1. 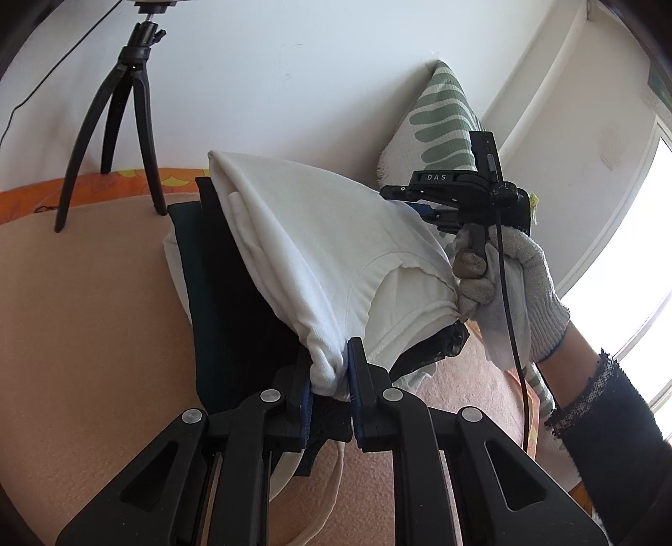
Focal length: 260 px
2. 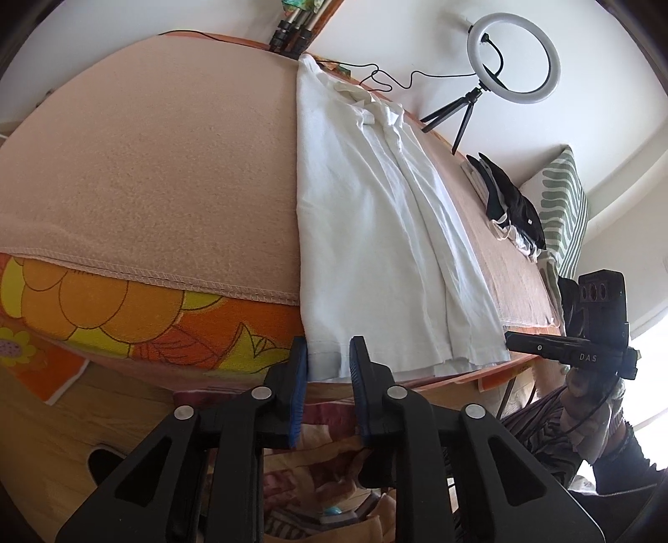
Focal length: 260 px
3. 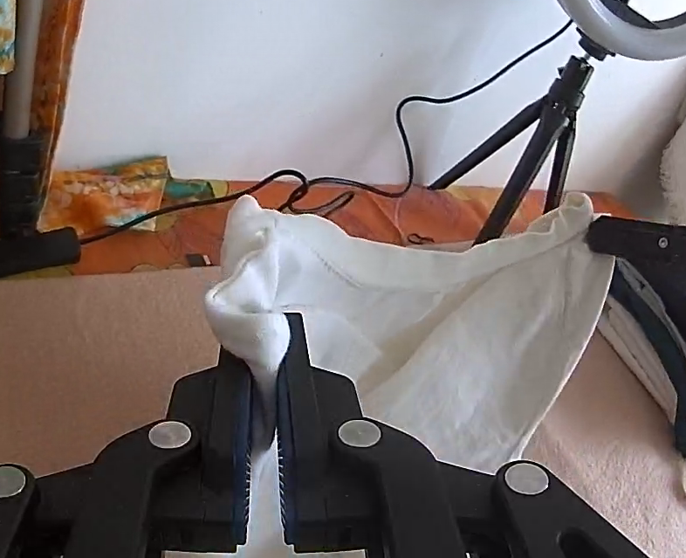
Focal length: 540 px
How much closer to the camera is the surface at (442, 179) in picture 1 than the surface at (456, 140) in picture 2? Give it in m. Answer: 0.344 metres.
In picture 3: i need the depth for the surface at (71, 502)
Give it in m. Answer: About 0.069 metres.
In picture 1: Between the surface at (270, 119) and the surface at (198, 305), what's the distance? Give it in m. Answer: About 0.351 metres.
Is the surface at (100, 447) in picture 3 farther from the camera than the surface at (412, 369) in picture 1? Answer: Yep.
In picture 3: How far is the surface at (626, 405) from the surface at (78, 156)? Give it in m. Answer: About 0.481 metres.
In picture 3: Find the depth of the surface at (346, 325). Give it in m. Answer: About 0.154 metres.
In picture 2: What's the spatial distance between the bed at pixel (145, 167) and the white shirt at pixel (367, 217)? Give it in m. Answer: About 0.171 metres.
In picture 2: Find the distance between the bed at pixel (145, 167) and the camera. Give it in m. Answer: About 0.130 metres.
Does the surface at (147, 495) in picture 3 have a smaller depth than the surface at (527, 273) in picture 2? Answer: Yep.
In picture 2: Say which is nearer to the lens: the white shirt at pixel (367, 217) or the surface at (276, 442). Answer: The surface at (276, 442).
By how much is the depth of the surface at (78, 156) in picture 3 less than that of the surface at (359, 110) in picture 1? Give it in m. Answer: 0.109 metres.
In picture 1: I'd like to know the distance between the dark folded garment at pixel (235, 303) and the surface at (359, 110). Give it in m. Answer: About 0.483 metres.
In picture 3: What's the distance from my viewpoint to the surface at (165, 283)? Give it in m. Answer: About 0.313 metres.
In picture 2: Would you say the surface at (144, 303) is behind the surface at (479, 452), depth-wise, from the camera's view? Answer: Yep.
